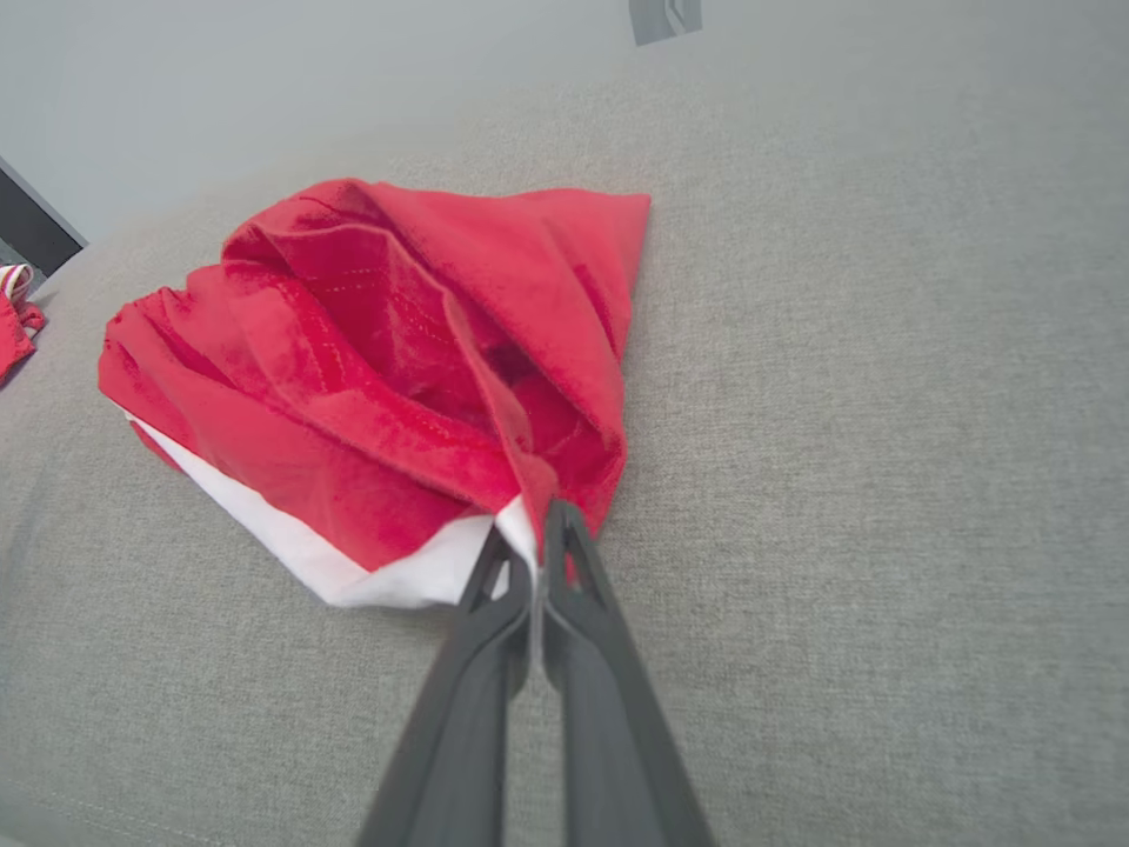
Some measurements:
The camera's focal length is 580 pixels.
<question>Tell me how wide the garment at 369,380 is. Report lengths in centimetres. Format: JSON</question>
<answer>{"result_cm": 11.7}</answer>
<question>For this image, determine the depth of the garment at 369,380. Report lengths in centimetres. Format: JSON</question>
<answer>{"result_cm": 16.2}</answer>
